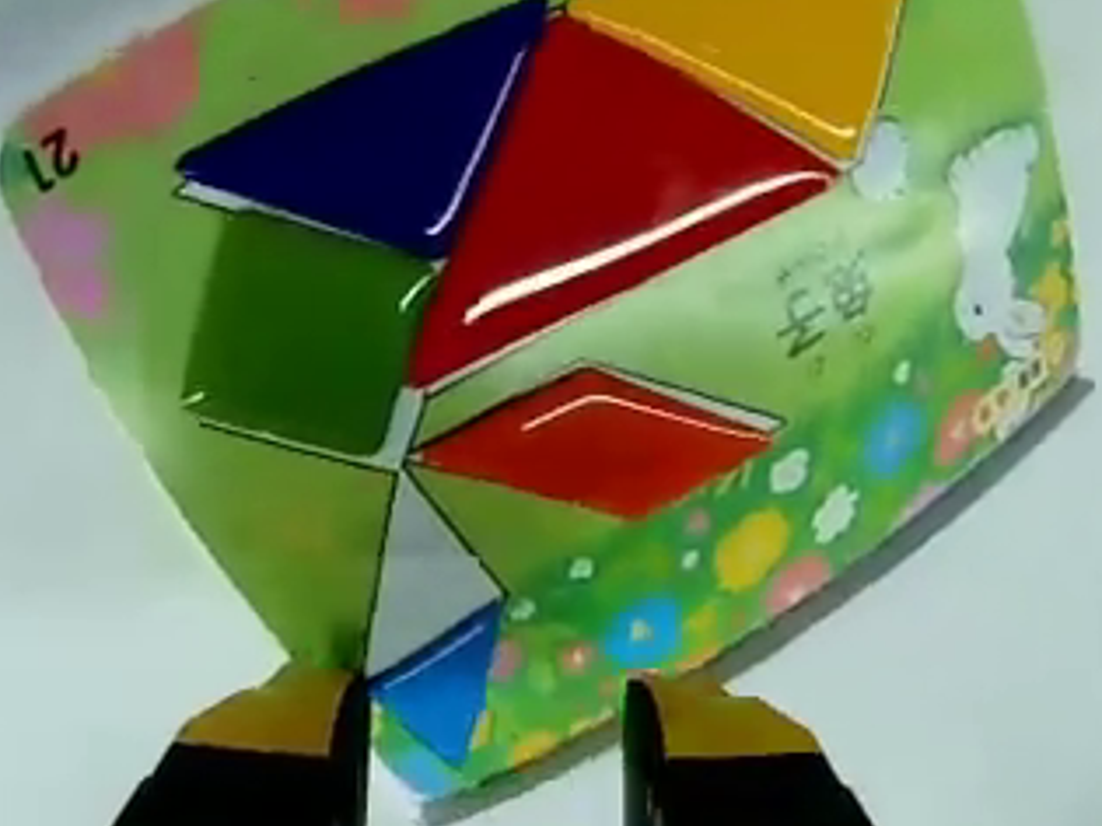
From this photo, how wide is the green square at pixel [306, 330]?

about 0.033 meters

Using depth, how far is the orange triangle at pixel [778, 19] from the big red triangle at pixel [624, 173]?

about 0.043 meters

